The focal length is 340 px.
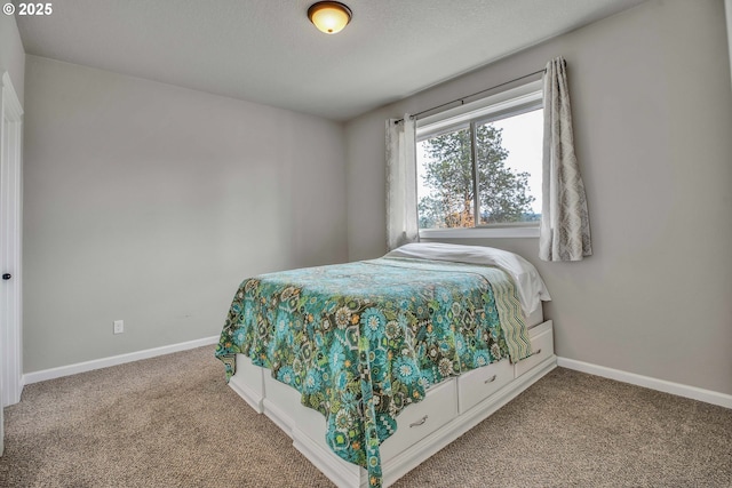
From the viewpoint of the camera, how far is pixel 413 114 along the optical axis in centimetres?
359

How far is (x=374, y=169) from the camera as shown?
13.5ft

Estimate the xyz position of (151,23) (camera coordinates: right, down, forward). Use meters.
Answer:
(-1.44, -1.48, 2.27)

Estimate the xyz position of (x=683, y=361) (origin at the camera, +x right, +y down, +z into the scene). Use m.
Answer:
(1.98, 0.74, 2.11)

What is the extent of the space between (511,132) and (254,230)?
2.73 meters

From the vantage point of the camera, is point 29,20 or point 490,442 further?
point 29,20

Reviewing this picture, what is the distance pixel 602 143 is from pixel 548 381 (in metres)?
1.71

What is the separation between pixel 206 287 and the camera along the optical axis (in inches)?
133

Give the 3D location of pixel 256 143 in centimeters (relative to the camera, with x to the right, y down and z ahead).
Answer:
(-120, -111, 372)

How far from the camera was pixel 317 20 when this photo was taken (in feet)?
7.08

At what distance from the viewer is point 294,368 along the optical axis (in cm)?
166

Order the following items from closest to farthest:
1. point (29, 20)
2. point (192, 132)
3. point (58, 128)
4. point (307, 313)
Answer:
1. point (307, 313)
2. point (29, 20)
3. point (58, 128)
4. point (192, 132)

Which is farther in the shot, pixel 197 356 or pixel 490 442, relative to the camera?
pixel 197 356

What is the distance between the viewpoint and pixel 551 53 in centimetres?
261

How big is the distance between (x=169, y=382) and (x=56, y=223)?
61.2 inches

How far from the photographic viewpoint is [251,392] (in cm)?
212

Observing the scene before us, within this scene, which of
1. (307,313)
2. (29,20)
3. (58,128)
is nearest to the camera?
(307,313)

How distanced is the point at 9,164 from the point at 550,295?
400 centimetres

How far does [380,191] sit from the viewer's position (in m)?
4.05

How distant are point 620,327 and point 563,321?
36cm

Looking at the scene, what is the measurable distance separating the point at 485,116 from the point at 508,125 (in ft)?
0.76

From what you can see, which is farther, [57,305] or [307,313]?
[57,305]

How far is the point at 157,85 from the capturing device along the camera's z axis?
3.12 m
